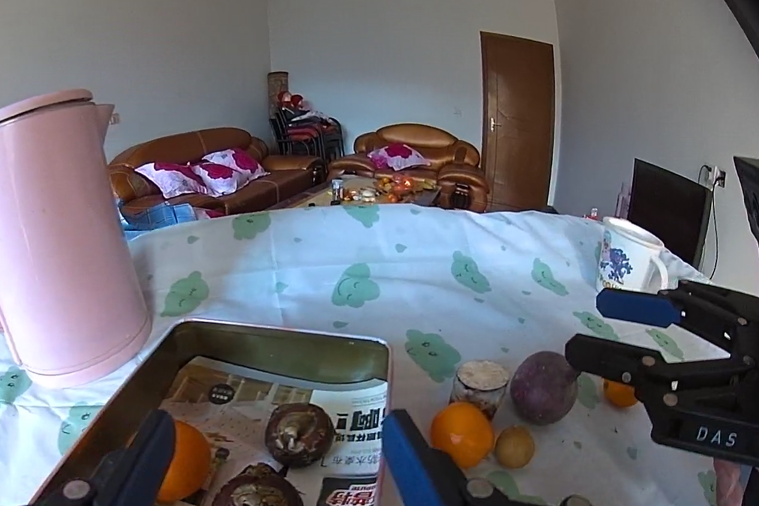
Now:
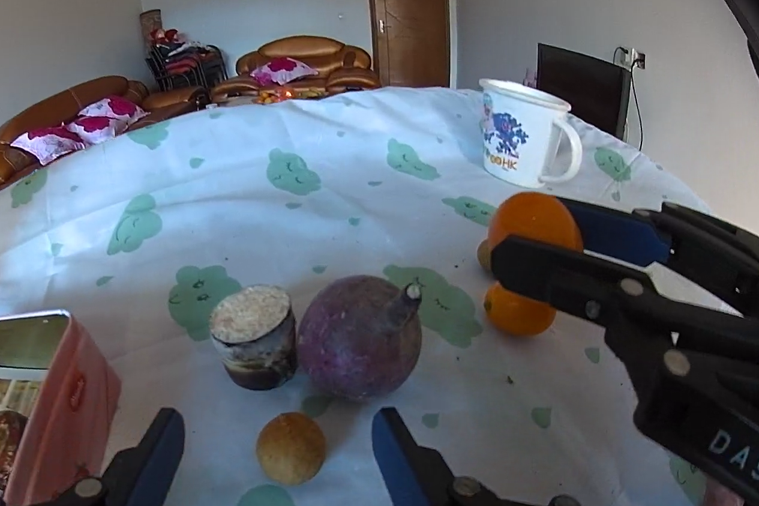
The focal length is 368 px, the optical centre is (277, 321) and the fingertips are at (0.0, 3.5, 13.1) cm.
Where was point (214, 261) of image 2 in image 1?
[432, 330]
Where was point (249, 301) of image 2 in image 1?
[485, 368]
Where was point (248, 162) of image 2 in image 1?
[438, 258]
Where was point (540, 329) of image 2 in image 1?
[632, 403]
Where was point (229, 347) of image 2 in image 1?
[467, 389]
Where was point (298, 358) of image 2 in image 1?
[502, 403]
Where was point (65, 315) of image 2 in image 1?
[379, 342]
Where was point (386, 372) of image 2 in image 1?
[558, 409]
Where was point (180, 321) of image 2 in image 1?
[422, 367]
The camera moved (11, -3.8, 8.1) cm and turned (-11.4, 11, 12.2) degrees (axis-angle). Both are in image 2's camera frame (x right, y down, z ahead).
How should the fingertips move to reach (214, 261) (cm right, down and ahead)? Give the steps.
Same point in image 1: (432, 330)
Lens distortion: too large to triangulate
Depth ≈ 23.6 cm
Right of the camera = (x - centre x) · depth / focal length = (214 - 277) · 23.6 / 368 = -4.0 cm
Down from the camera = (y - centre y) · depth / focal length = (261 - 321) · 23.6 / 368 = -3.8 cm
Offset = (right, down, depth) - fingertips = (-4.0, -3.8, 23.6) - (0.0, 3.5, 13.1) = (-4.0, -7.3, 10.5) cm
Would closing now pinch that exact spot? no
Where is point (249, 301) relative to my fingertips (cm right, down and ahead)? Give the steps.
Same point in image 1: (485, 368)
Lens distortion: too large to triangulate
Depth ≈ 15.5 cm
Right of the camera = (x - centre x) · depth / focal length = (249 - 277) · 15.5 / 368 = -1.2 cm
Down from the camera = (y - centre y) · depth / focal length = (301 - 321) · 15.5 / 368 = -0.8 cm
Offset = (right, down, depth) - fingertips = (-1.2, -0.8, 15.5) - (0.0, 3.5, 13.1) = (-1.2, -4.3, 2.4) cm
Would closing now pinch that exact spot? no
